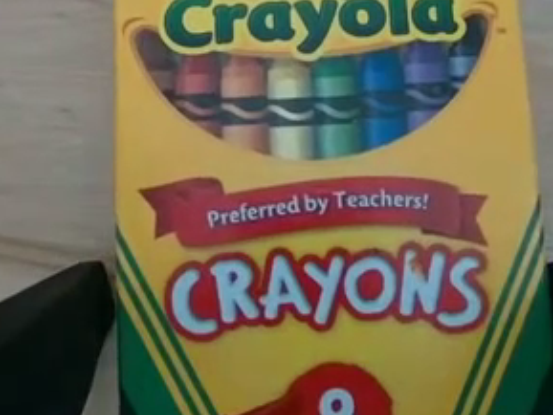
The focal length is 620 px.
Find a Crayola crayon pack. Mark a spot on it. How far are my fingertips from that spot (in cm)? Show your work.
Where the fingertips would meet: at (324, 283), depth ≈ 11.0 cm
Crayola crayon pack: at (335, 358), depth ≈ 9.8 cm
Ahead = object depth − fingertip depth = 9.8 − 11.0 = -1.2 cm
Right of the fingertips ≈ 0.1 cm
Down from the fingertips ≈ 1.0 cm
Total distance = √(ahead² + right² + down²) = √((-1.2)² + 0.1² + 1.0²) = 1.6 cm
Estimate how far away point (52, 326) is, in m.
0.09
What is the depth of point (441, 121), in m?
0.10
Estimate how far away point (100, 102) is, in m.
0.12
